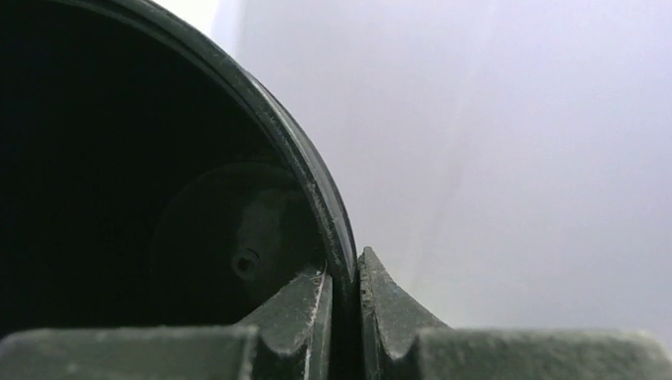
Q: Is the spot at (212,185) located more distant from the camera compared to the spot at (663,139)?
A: no
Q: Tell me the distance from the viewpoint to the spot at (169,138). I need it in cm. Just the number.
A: 18.1
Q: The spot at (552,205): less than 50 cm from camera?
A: no
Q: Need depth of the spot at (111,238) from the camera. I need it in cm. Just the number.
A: 19.4
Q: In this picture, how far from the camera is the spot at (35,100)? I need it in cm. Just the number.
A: 16.1
